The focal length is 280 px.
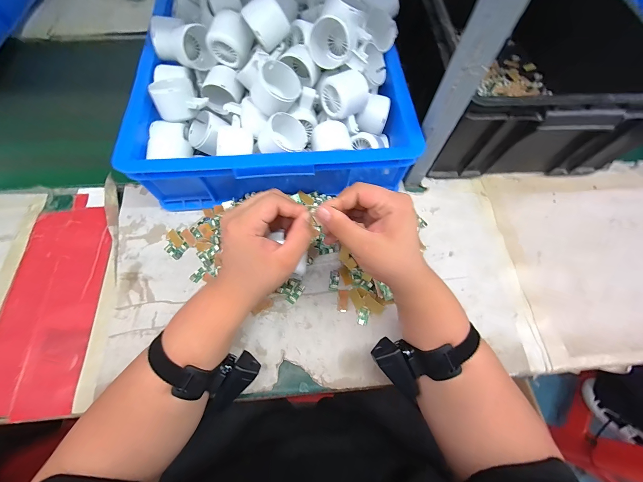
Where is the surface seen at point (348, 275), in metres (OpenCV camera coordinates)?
(0.042, 0.052, 0.425)

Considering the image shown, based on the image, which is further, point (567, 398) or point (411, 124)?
point (567, 398)

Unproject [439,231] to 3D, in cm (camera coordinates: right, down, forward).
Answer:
(19.8, -1.6, 46.5)

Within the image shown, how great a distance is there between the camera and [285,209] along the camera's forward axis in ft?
0.931

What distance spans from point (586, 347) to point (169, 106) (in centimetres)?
69.5

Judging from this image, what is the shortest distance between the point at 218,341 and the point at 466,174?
48.5 cm

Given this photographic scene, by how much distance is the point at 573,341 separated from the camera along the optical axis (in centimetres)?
40.2

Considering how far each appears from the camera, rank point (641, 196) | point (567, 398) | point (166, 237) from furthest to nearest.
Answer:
point (567, 398), point (641, 196), point (166, 237)

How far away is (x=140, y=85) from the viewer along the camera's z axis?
1.406 feet

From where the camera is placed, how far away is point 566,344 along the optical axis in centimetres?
39.8

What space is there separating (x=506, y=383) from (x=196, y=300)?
1.179ft

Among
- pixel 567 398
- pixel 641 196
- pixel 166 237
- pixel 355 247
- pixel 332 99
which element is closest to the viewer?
pixel 355 247

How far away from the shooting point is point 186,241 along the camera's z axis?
44.6cm

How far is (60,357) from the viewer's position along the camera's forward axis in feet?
1.245

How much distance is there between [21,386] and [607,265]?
0.892m

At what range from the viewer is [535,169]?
0.520 metres

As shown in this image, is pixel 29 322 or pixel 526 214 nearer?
pixel 29 322

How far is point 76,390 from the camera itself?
1.198 ft

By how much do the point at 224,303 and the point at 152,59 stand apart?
42.6cm

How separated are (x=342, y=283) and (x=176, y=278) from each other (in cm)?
25.5

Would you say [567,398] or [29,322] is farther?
[567,398]

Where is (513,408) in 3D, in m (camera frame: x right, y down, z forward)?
(0.208, 0.182, 0.300)

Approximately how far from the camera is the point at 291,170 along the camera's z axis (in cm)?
38.8
